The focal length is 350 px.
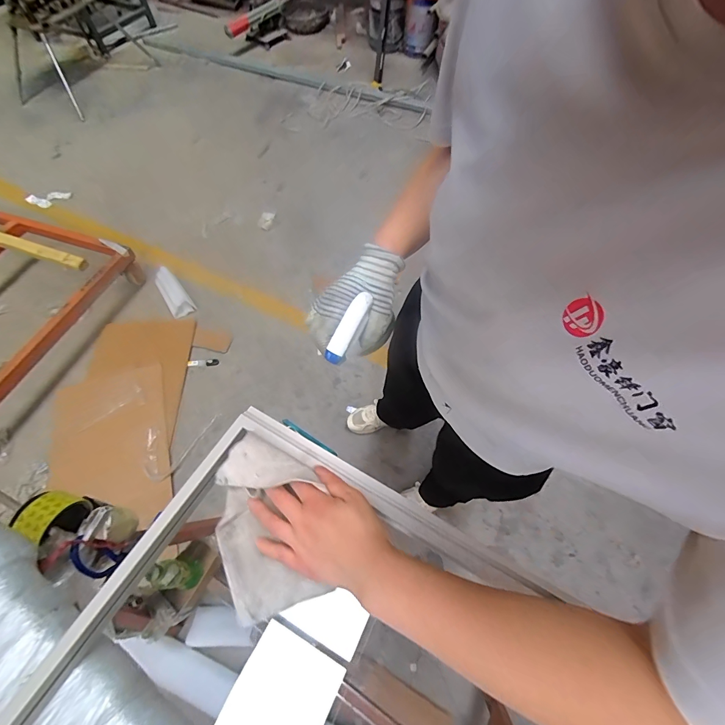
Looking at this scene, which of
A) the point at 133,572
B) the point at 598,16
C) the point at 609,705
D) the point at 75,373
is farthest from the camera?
the point at 75,373

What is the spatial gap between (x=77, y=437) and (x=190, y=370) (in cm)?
43.1

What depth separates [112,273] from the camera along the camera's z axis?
1.480 metres

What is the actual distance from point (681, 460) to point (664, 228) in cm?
11.3

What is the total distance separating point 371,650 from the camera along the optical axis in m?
1.050

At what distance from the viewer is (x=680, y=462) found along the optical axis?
0.178m

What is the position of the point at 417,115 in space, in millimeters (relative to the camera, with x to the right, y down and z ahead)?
(362, -1623, 2322)

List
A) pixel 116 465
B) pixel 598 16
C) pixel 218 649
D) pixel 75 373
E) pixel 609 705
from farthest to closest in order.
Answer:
pixel 75 373, pixel 116 465, pixel 218 649, pixel 609 705, pixel 598 16

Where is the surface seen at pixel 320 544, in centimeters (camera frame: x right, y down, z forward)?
(-3.9, 16.7, 32.5)

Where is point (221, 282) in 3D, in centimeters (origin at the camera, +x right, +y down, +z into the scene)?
(-66.1, -37.2, 165.6)

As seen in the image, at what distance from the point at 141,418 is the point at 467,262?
1451mm

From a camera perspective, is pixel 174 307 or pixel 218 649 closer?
pixel 218 649

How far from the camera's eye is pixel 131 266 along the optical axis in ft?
5.112

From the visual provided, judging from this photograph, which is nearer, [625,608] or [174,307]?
[625,608]

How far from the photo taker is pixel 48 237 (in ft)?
5.331

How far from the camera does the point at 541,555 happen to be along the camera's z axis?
1135mm

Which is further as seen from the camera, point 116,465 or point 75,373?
point 75,373

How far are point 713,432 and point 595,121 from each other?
0.156 m

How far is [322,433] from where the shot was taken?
4.444 ft

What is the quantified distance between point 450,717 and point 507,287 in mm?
1223

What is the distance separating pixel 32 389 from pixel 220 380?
74.1 centimetres

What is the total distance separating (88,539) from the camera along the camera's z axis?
1.648 feet

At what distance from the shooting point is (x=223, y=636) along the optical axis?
1.018 meters
